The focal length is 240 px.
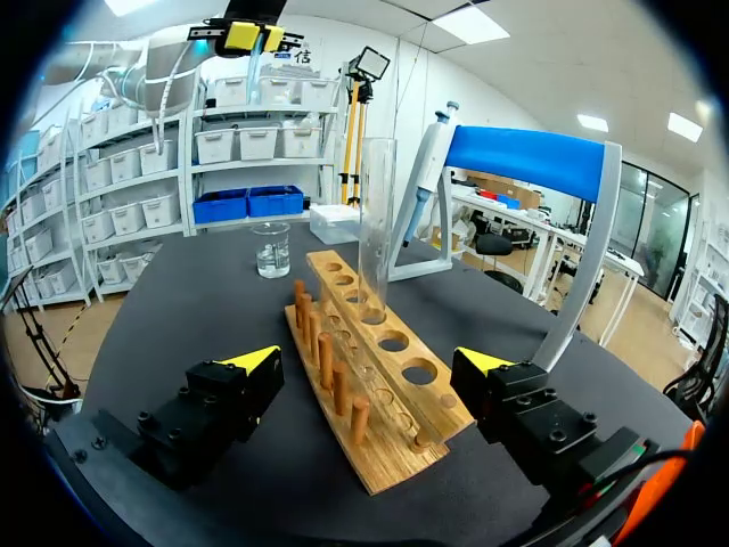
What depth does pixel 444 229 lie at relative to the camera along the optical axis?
437mm

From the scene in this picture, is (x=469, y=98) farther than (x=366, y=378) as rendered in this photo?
Yes

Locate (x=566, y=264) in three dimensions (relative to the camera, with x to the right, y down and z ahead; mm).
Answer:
(2504, -19, 2289)

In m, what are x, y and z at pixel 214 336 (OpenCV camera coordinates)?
(-0.193, 0.088, 0.246)

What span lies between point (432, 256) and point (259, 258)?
36.2cm

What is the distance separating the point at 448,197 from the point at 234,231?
0.559m

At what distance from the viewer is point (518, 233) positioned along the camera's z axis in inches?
118.35

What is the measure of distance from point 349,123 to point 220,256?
153.1cm

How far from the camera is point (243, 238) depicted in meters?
0.557

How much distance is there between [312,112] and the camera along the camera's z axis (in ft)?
4.545

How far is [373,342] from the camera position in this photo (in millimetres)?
154

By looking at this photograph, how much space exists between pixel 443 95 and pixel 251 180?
258.7cm

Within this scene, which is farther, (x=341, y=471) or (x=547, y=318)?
(x=547, y=318)

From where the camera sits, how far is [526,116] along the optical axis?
332.9cm

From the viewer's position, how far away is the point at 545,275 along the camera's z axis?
4.727 ft

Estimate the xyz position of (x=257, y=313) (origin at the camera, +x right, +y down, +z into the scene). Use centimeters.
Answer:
(-15.3, 6.5, 30.0)

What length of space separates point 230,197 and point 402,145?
1.930 metres

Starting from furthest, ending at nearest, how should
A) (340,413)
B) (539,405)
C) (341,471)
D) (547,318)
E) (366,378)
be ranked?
(547,318) > (366,378) > (340,413) > (341,471) > (539,405)

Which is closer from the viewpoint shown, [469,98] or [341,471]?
[341,471]

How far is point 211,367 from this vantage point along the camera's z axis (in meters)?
0.067

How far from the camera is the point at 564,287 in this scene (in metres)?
2.191

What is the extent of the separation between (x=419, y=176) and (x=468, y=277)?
9.26 inches

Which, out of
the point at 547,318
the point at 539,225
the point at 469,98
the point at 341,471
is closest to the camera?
the point at 341,471
